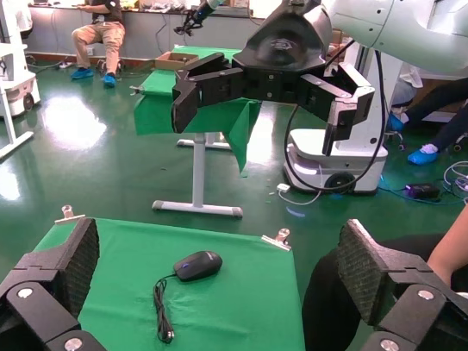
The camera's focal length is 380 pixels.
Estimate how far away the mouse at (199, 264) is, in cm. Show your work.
Actual span ≈ 10.2 cm
Opposite edges: (175, 273), (220, 258)
Span in pixels = √((220 − 175)² + (273 − 258)²) = 47 px
Depth = focal length × actual span / span in pixels = 380 × 10.2 / 47 = 82.5 cm
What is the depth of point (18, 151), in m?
2.974
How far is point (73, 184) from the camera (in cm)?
258.8
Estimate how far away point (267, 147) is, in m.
3.065
